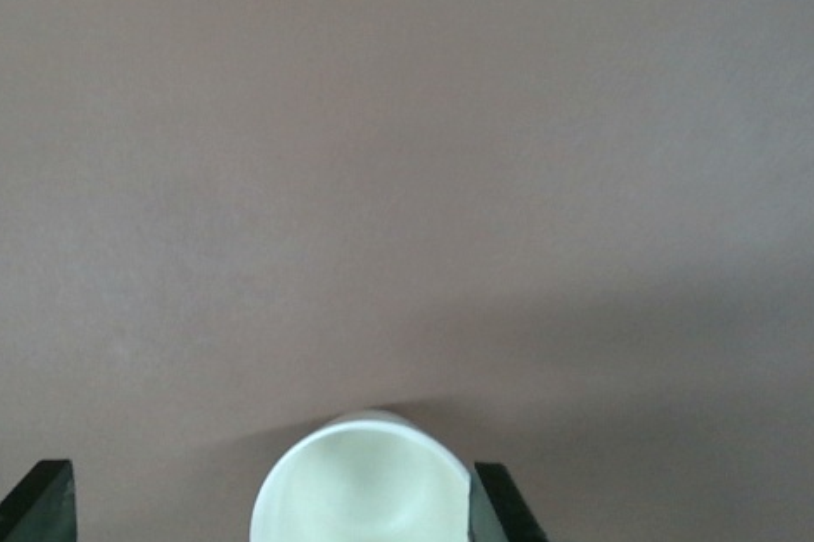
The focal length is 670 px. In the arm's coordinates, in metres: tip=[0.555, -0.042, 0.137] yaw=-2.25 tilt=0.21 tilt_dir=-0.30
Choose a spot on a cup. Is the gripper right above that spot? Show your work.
Cup: at (361, 522)
Where the gripper would land: (297, 451)
Error right in the image ≈ 0.019 m
Error up in the image ≈ -0.045 m
Image right, in the arm's axes = (cos(yaw), sin(yaw)) = (cos(-2.25), sin(-2.25)) = (-0.628, -0.778)
Image up, in the arm's axes = (-sin(yaw), cos(yaw)) = (0.778, -0.628)
Move = error right × image right + error up × image up = 0.019 × (-0.628, -0.778) + (-0.045) × (0.778, -0.628) = (-0.047, 0.013) m
Target = tip + move = (0.555, -0.042) + (-0.047, 0.013) = (0.508, -0.029) m
Length of the move = √((-0.047)² + 0.013²) = 0.049 m
Lined up (within 0.02 m)? 0.049 ≥ 0.02, so no
